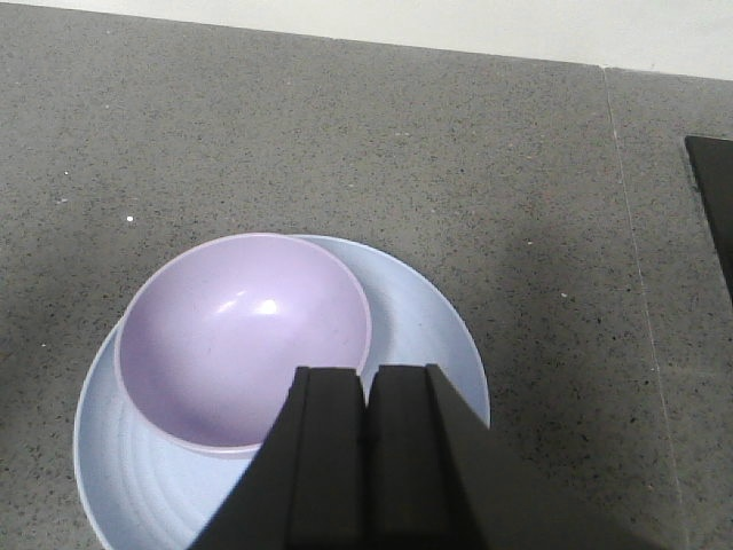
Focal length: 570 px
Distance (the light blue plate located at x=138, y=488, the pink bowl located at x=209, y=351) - 3.2 inches
